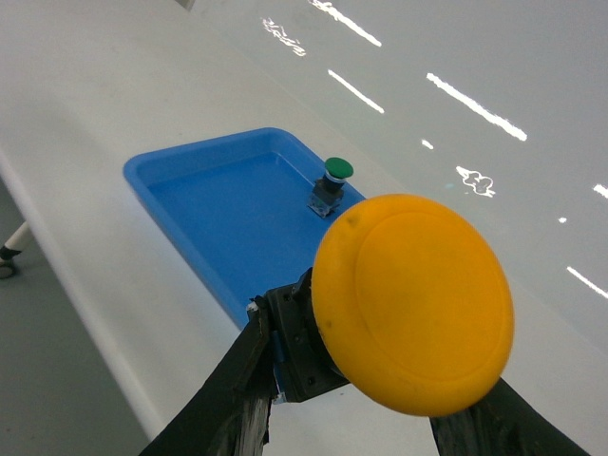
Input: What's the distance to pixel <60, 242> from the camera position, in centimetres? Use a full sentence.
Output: Along the camera's viewing axis, pixel <60, 242> is 37 centimetres out.
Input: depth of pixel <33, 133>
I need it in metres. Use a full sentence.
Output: Pixel <33, 133> has a depth from the camera of 0.47 metres.
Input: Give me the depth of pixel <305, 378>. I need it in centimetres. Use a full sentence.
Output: The range from the camera to pixel <305, 378> is 9 centimetres.
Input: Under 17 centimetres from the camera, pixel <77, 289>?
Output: No.
